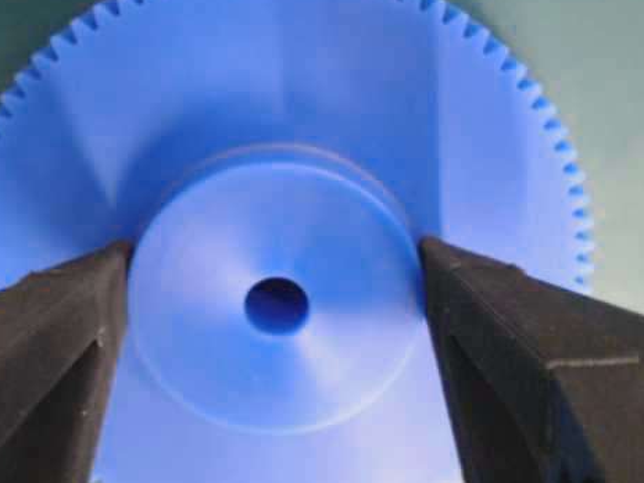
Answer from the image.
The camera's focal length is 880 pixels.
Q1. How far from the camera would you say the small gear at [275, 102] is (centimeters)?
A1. Roughly 15.6cm from the viewpoint.

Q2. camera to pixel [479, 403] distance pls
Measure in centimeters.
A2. The depth is 13.7cm.

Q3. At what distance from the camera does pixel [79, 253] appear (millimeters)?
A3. I'd estimate 163mm.

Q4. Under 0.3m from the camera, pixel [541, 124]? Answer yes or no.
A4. yes

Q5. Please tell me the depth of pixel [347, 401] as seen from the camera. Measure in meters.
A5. Looks like 0.163m.

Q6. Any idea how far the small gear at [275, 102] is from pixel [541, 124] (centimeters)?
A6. Around 4.8cm, point to point.

